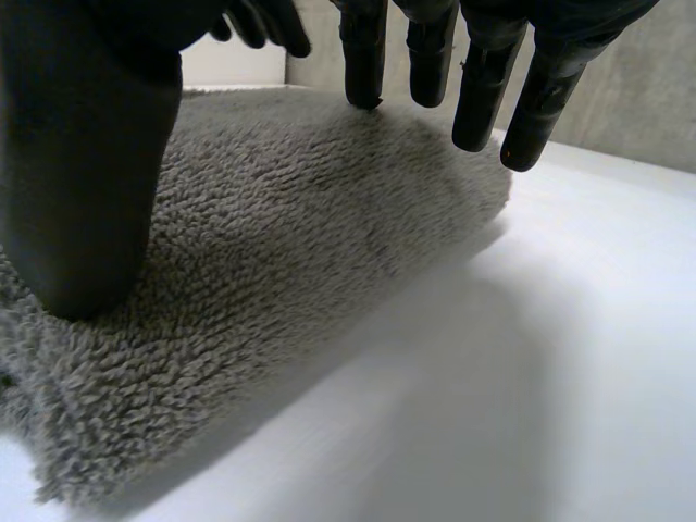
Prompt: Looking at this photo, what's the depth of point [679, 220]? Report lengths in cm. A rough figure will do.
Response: Around 36 centimeters.

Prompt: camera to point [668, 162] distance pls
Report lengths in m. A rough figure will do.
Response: Around 0.50 meters.

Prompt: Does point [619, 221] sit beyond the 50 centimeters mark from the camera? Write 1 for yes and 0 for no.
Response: 0

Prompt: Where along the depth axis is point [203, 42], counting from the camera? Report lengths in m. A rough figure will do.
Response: Around 0.71 meters.

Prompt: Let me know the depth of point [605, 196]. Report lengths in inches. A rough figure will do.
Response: Around 16 inches.

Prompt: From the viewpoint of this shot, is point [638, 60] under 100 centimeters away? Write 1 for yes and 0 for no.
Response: 1

